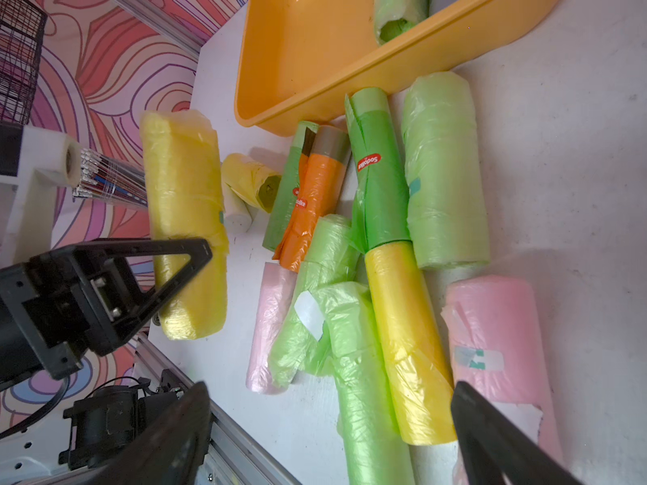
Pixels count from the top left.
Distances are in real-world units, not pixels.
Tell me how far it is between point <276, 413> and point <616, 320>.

The straight-line distance between point <276, 413> and point <616, 320> is 12.8 inches.

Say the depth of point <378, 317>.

From the lens, point <378, 317> is about 8.5 inches away.

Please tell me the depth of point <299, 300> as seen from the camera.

Point <299, 300> appears at a camera distance of 10.4 inches.

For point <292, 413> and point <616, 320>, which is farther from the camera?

Of point <292, 413> and point <616, 320>, the one with the larger depth is point <292, 413>.

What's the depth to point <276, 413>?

The range from the camera to point <276, 413> is 13.0 inches.

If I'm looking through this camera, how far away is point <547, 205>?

The camera depth at point <547, 205> is 7.2 inches.

